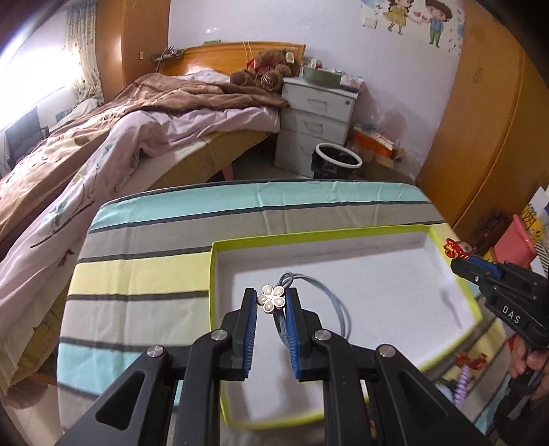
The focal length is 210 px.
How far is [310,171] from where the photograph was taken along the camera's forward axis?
1.226 m

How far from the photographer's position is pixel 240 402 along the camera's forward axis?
122 mm

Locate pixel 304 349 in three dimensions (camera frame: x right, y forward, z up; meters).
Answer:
(0.012, 0.068, -0.040)

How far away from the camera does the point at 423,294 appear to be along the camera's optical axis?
0.647 feet

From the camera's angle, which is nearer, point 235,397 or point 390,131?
point 235,397

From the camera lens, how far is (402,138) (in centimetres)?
117.6

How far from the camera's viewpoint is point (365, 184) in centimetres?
32.5

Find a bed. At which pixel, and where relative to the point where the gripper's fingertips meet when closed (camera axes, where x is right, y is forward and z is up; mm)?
(120,137), offset (-378, 247, 290)

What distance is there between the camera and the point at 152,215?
0.238 meters

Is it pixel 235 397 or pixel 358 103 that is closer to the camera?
pixel 235 397

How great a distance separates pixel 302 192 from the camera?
290mm

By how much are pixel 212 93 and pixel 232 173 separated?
0.481 m

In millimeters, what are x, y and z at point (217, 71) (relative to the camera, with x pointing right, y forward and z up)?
(-430, 1209, 1307)

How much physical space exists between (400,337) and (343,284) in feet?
0.276

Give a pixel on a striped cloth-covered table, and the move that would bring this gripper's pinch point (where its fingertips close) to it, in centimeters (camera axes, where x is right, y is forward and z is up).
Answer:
(144, 274), offset (-13.1, 5.5, -0.1)

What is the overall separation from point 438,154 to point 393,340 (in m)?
1.395

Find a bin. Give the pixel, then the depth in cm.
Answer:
(338, 165), 87.7 cm

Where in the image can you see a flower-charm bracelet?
(272, 299)

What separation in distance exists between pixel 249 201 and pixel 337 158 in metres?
0.949

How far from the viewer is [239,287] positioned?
190 mm

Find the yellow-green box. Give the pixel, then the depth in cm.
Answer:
(214,274), 17.1 cm

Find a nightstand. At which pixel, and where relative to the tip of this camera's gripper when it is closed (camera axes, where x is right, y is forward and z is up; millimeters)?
(316, 120), offset (235, 850, 674)

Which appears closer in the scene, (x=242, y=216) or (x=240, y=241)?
(x=240, y=241)
